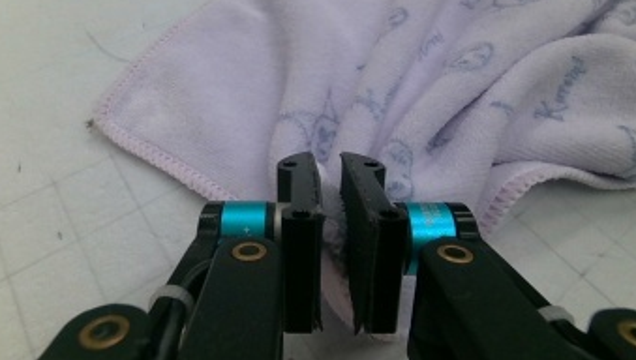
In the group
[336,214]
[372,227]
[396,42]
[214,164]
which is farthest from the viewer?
[396,42]

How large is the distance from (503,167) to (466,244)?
0.211ft

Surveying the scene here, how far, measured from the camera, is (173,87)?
14.9 centimetres

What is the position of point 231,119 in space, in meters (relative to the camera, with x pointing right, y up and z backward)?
(-0.031, 0.022, -0.141)

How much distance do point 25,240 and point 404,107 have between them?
0.128m

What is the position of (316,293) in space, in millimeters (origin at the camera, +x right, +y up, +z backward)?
(-1, -22, -81)

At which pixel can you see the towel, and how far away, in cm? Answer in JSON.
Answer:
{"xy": [453, 57], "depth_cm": 16.0}

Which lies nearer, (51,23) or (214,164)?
(214,164)

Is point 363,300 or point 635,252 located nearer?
point 363,300

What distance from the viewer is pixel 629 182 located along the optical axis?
0.461 ft

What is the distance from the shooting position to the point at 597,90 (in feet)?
0.467

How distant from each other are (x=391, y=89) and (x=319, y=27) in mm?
43

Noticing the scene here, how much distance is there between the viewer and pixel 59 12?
0.172 metres

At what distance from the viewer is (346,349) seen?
0.110 meters

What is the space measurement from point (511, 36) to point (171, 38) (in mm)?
132

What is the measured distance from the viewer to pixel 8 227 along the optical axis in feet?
0.376

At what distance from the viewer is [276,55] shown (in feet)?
0.530

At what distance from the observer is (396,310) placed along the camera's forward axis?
0.082m
